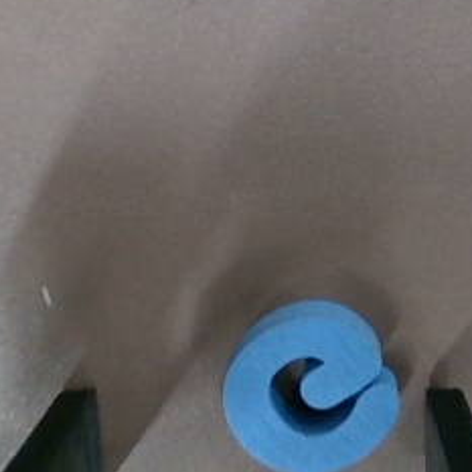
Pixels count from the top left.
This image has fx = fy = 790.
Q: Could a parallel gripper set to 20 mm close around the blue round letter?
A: no
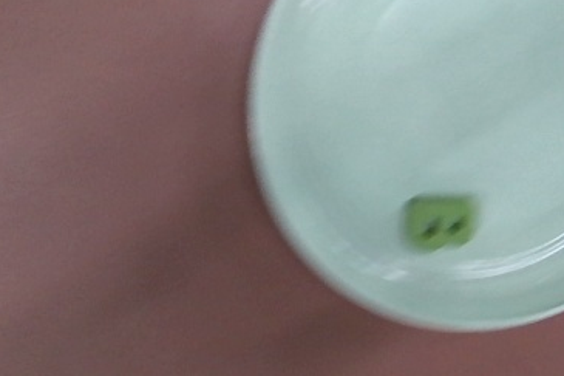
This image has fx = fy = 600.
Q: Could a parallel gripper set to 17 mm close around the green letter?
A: no
